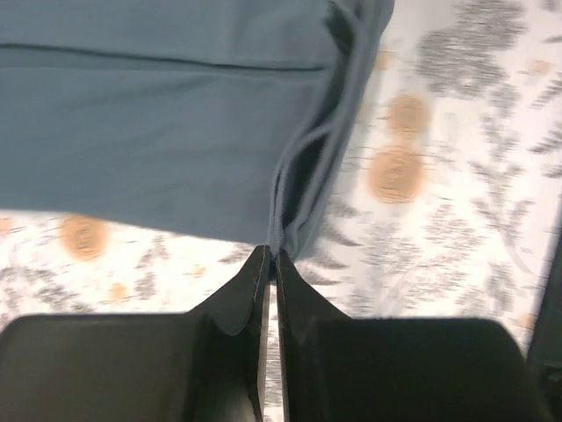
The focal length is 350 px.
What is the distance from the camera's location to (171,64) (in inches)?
9.62

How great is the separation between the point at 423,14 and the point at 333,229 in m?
0.159

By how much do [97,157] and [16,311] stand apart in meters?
0.145

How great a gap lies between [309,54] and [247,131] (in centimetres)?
6.7

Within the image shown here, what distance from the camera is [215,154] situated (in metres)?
0.247

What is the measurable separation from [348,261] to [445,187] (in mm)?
85

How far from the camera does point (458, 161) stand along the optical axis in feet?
0.775

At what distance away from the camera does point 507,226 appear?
236 millimetres

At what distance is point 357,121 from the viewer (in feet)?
0.789

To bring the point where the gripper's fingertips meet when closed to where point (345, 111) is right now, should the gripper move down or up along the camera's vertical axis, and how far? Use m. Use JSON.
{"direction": "up", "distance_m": 0.086}

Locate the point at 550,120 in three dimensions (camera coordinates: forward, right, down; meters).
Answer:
(0.229, 0.186, -0.063)

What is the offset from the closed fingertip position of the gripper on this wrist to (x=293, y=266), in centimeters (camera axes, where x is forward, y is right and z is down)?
(-3.2, 0.8, 0.0)

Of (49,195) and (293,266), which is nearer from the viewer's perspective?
(293,266)

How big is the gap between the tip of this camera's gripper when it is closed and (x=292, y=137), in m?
0.112

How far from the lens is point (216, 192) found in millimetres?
250

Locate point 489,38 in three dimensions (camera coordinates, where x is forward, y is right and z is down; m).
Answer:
(0.229, 0.145, -0.118)

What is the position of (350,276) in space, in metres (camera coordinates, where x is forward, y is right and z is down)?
(0.248, 0.055, 0.045)

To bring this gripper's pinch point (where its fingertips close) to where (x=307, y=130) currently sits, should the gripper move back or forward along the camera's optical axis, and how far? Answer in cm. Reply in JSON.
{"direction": "forward", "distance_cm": 8.4}

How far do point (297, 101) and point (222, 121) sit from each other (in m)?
0.054

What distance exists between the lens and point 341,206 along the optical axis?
0.246 metres

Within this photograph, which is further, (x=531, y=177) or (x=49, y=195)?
(x=49, y=195)

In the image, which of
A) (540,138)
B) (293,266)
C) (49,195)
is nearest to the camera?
(293,266)

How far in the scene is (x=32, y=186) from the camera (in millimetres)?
262

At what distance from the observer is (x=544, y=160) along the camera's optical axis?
0.758ft

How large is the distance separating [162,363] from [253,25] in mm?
253

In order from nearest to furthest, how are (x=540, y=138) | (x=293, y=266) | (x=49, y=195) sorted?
(x=293, y=266), (x=540, y=138), (x=49, y=195)
